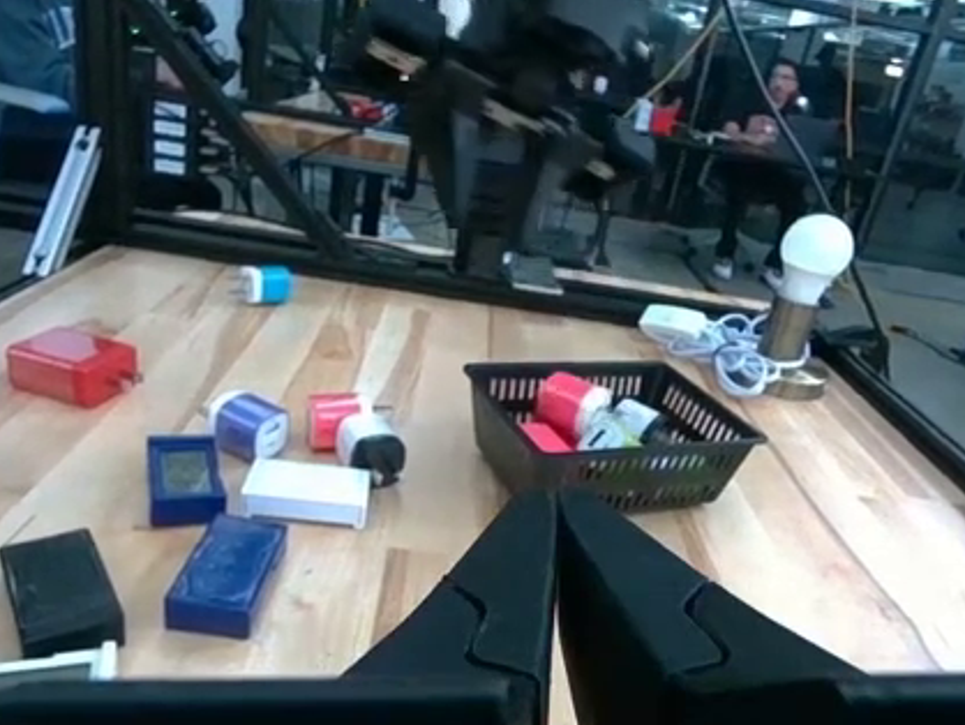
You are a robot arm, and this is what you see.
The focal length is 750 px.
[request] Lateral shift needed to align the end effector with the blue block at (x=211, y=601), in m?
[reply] 0.126m to the left
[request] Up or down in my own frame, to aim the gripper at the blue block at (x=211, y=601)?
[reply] down
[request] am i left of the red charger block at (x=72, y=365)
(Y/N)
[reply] N
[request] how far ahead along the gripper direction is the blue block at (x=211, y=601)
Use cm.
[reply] 15.7cm
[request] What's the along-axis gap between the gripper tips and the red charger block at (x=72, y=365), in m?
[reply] 0.322m
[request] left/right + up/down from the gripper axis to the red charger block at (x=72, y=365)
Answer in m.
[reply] 0.261m to the left and 0.076m down
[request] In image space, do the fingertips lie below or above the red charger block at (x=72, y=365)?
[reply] below
